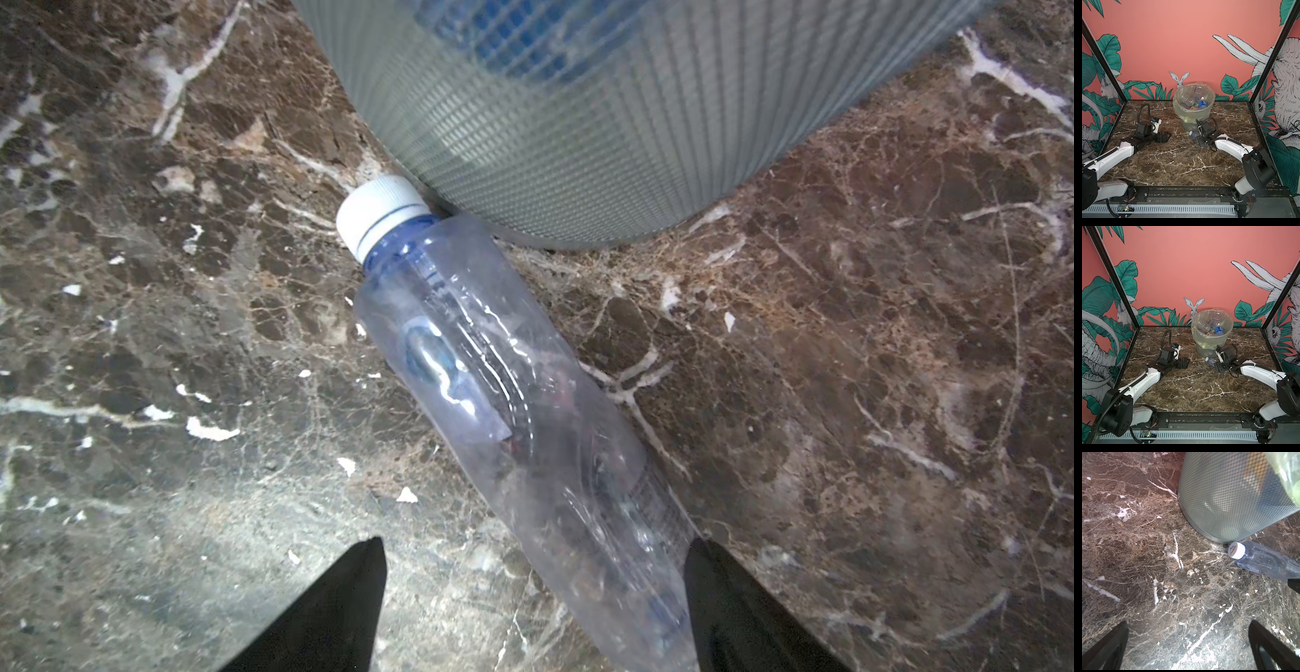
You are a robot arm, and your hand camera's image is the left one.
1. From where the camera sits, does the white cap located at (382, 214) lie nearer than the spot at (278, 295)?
yes
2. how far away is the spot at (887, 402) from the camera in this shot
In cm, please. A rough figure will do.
18 cm
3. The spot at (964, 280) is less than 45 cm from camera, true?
yes
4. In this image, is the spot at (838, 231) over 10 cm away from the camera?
yes
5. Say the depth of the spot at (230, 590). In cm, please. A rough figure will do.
15 cm
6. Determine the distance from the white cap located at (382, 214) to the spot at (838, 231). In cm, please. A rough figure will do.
21 cm
